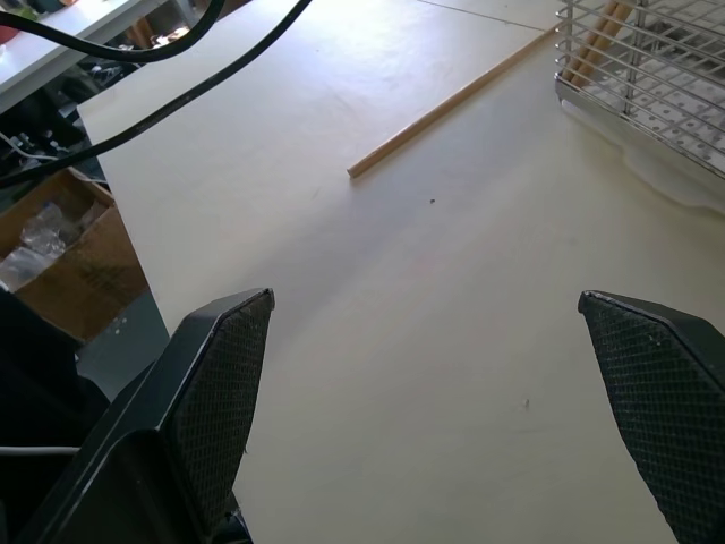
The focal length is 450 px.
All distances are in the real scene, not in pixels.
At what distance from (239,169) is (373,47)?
0.204m

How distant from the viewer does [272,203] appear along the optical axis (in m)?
0.360

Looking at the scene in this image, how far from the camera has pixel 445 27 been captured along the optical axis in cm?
45.3

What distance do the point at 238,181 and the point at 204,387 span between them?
354mm

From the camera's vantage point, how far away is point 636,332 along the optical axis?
3.21 inches

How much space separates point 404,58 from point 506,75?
11.3cm

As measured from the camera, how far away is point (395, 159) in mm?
346

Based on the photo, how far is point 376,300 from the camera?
267 mm

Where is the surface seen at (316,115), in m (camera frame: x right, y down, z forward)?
(-0.038, -0.149, 0.421)

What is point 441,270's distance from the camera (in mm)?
266

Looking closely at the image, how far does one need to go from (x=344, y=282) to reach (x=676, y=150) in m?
0.209

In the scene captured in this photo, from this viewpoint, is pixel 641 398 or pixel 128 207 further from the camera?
pixel 128 207

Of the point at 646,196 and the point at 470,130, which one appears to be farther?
the point at 470,130

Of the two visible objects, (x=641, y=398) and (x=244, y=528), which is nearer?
(x=641, y=398)

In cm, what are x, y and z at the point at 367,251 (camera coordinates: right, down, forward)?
(0.7, -1.4, 29.6)

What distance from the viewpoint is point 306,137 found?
403 mm

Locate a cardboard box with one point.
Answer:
(57, 248)

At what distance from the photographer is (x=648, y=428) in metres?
0.077
